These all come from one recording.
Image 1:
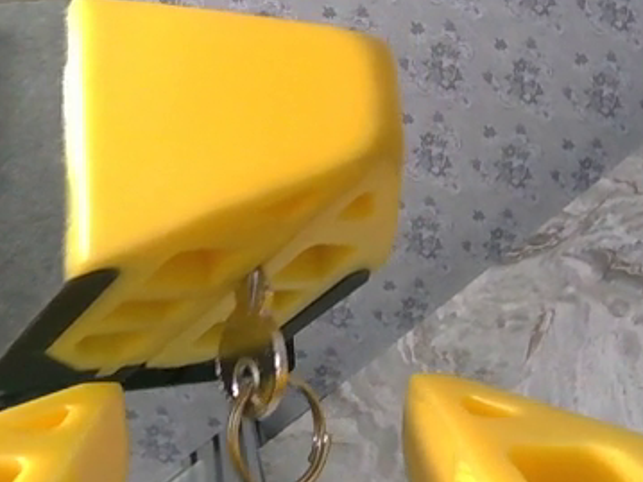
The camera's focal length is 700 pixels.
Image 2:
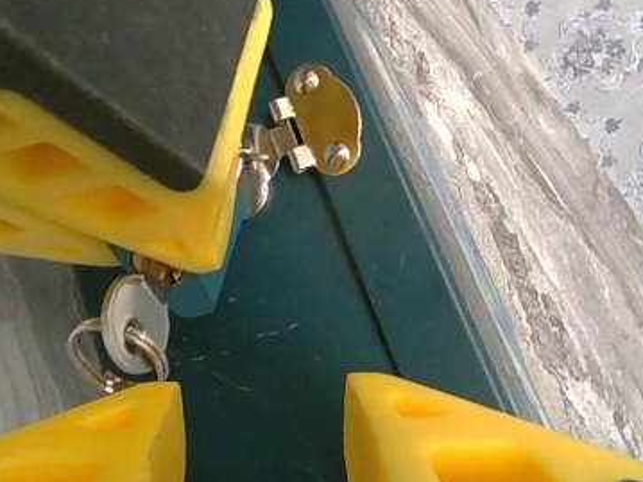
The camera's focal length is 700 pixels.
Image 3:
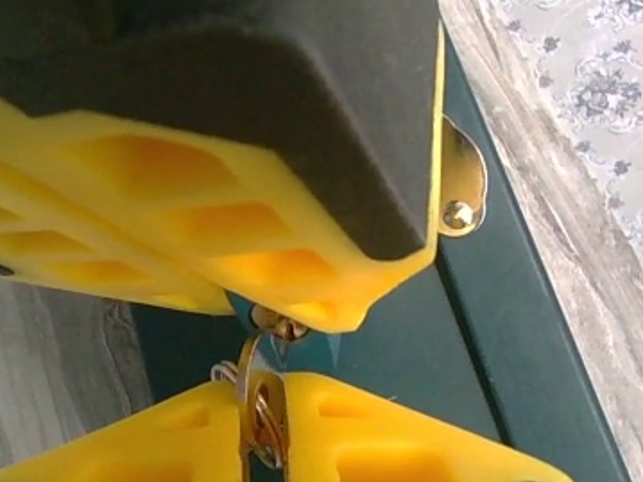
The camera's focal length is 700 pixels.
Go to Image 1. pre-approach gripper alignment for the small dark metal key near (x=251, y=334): 0.2 cm left, 0.3 cm up.
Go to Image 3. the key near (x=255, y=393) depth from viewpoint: 8.4 cm.
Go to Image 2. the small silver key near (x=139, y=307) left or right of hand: Left.
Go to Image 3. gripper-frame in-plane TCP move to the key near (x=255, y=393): 0.1 cm left, 0.9 cm up.
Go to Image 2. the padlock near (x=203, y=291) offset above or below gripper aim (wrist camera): 0.5 cm up.
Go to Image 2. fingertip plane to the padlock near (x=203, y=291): 1.9 cm.
